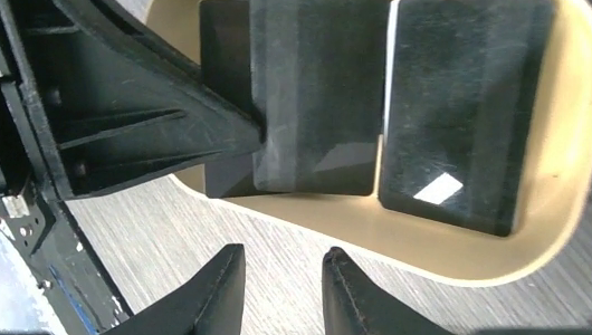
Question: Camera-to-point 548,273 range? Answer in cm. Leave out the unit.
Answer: 18.6

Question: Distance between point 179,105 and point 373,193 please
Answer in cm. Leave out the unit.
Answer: 8.9

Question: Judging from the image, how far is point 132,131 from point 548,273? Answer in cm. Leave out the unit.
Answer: 17.0

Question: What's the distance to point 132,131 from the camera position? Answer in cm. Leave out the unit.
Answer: 18.6

